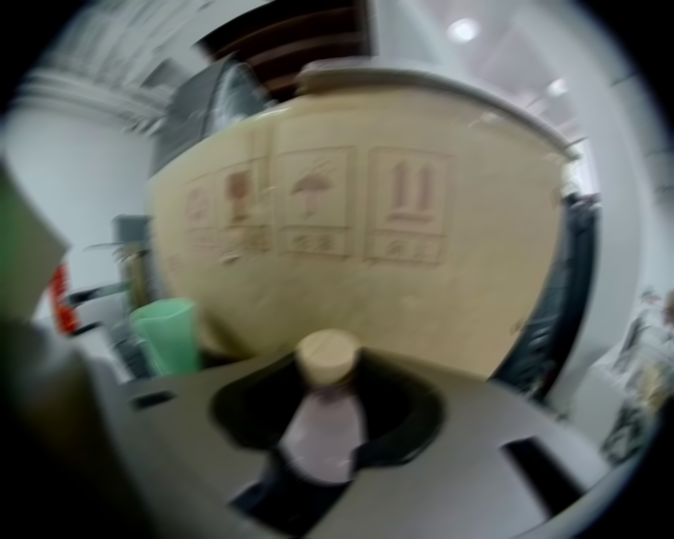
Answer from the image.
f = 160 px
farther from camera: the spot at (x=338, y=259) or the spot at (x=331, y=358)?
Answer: the spot at (x=338, y=259)
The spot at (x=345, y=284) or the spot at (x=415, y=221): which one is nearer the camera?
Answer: the spot at (x=415, y=221)
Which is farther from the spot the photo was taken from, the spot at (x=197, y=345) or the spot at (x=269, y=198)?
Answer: the spot at (x=197, y=345)
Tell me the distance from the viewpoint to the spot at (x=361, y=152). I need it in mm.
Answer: ~81 millimeters
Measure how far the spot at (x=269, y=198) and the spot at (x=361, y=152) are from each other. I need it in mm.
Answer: ~67 millimeters
